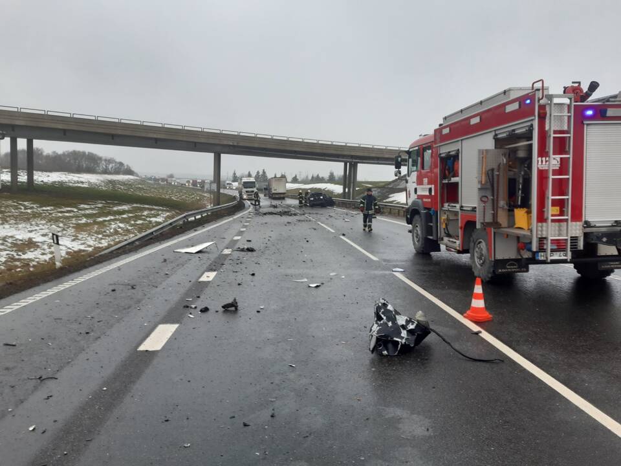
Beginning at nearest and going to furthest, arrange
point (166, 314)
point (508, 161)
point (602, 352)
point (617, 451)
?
point (617, 451) < point (602, 352) < point (166, 314) < point (508, 161)

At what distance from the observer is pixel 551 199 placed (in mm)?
7387

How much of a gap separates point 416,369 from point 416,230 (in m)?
9.07

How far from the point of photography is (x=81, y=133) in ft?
156

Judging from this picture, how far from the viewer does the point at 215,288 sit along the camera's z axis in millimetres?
8914

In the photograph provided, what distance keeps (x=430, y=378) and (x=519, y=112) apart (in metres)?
4.87

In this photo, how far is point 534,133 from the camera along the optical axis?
24.2 ft

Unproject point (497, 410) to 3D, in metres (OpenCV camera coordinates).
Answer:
(1.48, 1.40, 4.00)

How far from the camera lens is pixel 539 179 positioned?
7.40m

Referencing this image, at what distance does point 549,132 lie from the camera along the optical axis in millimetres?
7270

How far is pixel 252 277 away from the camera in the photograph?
10.1 meters

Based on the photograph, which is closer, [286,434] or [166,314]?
[286,434]

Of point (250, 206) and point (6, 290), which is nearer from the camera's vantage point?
point (6, 290)

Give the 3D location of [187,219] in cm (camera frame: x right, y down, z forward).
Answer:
(-602, -68, 2472)

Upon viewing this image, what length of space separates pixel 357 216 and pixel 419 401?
99.6 feet

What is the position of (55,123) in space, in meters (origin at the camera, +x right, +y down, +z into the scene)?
(-22.85, -9.78, 45.44)

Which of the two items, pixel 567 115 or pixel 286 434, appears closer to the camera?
pixel 286 434

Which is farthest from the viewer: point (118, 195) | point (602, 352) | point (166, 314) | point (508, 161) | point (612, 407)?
point (118, 195)

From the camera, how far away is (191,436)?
3568 mm

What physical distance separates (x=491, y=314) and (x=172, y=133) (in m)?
48.2

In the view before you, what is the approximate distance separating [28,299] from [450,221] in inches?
328

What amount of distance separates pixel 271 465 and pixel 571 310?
5611mm

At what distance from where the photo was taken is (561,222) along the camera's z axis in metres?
7.43
